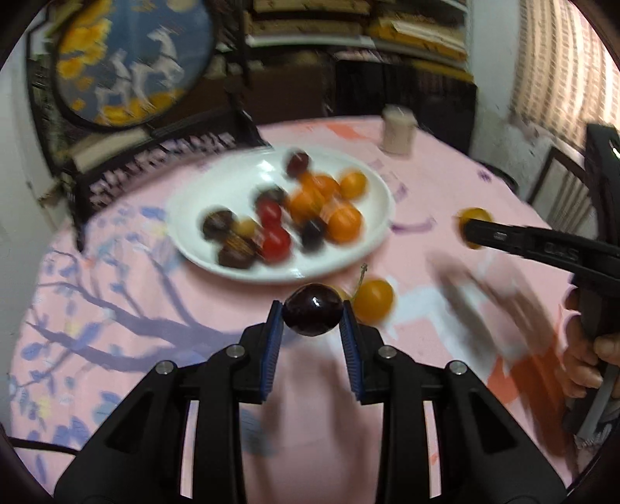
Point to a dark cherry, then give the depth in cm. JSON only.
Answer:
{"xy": [312, 309], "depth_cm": 10.9}

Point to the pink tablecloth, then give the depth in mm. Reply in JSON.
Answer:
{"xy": [445, 186], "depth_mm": 335}

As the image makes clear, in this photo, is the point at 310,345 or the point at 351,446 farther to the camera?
the point at 310,345

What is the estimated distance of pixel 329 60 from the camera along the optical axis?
959 mm

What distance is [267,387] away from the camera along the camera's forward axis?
0.222 feet

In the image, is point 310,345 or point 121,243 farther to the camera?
point 121,243

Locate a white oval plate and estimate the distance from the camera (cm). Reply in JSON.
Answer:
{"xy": [371, 240], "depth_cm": 20.0}

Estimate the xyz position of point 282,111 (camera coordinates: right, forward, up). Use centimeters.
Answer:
(-13.1, 100.0, 63.6)

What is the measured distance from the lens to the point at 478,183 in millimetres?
348

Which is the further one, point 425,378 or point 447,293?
point 447,293

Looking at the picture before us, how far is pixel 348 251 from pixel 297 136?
365 mm

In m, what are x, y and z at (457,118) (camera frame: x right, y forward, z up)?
(1.054, 1.289, 0.911)

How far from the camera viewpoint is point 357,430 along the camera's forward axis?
12.1cm

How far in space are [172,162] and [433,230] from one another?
483 mm

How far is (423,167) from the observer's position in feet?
1.250

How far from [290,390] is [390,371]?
0.105 m

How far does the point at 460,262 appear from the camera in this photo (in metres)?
0.223

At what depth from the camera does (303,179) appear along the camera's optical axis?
270mm

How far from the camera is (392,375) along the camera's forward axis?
0.063 meters

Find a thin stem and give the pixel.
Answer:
(361, 279)

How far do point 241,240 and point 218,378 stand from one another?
15.5 cm
